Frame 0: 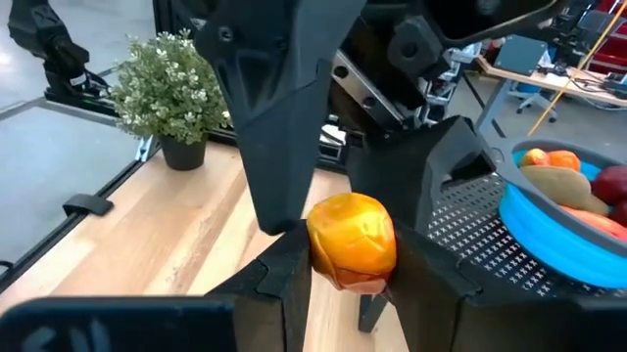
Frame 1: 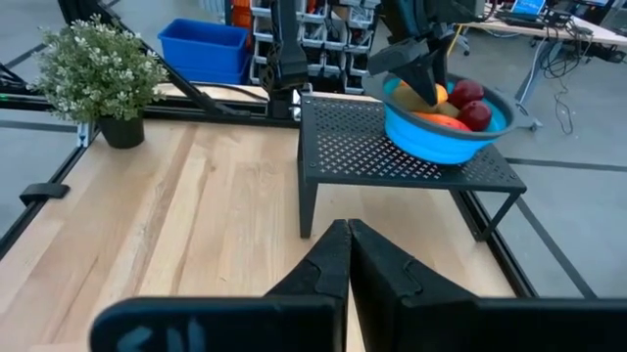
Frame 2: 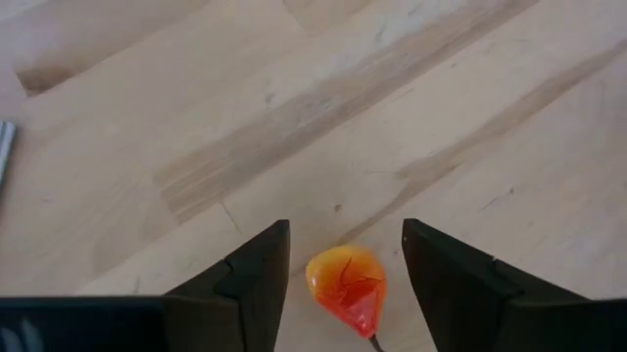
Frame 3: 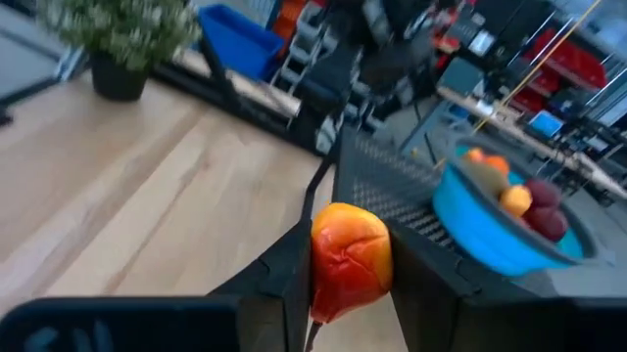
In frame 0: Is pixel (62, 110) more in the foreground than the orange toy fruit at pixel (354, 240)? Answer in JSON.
{"value": false}
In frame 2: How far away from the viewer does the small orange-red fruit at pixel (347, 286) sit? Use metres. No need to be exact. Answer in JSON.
{"value_m": 0.1}
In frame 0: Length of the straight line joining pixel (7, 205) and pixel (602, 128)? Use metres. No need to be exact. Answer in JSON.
{"value_m": 5.2}
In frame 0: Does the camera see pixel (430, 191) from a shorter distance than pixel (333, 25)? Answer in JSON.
{"value": false}
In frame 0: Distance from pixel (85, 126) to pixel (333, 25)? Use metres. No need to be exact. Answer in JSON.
{"value_m": 2.4}
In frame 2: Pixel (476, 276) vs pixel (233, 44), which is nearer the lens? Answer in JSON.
{"value": "pixel (476, 276)"}
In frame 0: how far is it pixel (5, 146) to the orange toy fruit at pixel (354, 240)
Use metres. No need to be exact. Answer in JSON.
{"value_m": 2.4}
